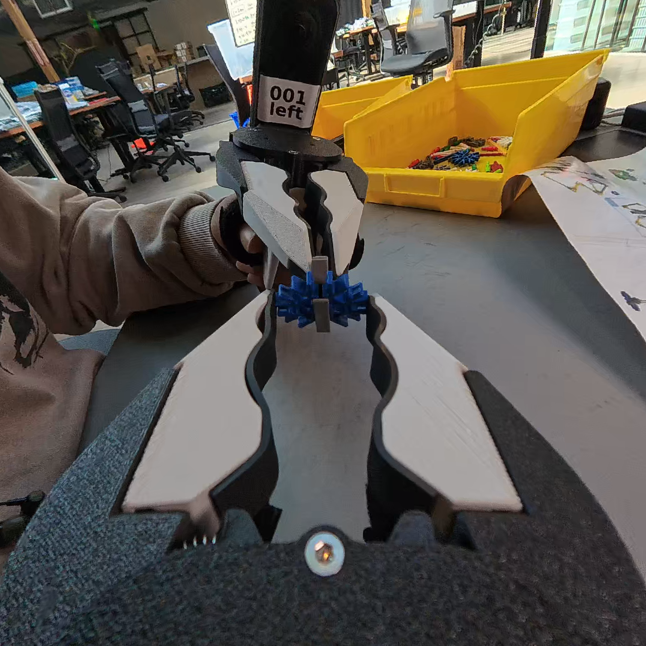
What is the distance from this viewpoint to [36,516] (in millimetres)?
60

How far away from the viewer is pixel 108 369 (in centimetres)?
32.4

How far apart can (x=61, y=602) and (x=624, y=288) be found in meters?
0.303

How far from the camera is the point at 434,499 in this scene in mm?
63

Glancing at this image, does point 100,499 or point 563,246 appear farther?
point 563,246

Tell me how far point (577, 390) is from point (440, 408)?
0.178m

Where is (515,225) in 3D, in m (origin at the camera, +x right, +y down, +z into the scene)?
(0.203, -0.101, 0.364)

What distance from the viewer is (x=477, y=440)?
0.073 meters

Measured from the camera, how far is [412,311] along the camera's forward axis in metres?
0.296

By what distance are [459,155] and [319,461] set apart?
1.615 ft

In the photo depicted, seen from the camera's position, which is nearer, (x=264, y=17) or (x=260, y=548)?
(x=260, y=548)

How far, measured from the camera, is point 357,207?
19.0 cm

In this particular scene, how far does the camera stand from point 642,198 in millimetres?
328

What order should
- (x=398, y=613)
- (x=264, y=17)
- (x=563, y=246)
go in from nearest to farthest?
(x=398, y=613) < (x=264, y=17) < (x=563, y=246)

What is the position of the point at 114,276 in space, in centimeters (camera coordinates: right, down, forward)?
(-21.2, -4.7, 35.4)

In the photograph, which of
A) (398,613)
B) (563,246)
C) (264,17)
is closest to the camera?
(398,613)

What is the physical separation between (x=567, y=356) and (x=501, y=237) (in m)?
0.165

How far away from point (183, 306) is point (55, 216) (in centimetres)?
14.2

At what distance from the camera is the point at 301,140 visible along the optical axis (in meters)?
0.240

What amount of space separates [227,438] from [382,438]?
3.4 centimetres

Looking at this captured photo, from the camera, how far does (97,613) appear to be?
45 mm

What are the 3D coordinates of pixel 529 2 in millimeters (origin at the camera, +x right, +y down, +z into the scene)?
(2960, -4576, 5070)
